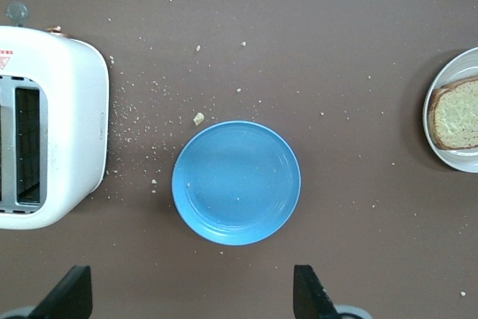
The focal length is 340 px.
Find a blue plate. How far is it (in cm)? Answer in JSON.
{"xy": [235, 182], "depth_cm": 54.5}
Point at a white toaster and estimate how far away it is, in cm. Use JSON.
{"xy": [71, 112], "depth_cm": 37.2}
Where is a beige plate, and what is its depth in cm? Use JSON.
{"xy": [460, 158], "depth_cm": 54.8}
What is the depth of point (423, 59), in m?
0.53
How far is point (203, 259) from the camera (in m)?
0.57
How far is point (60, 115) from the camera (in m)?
0.36
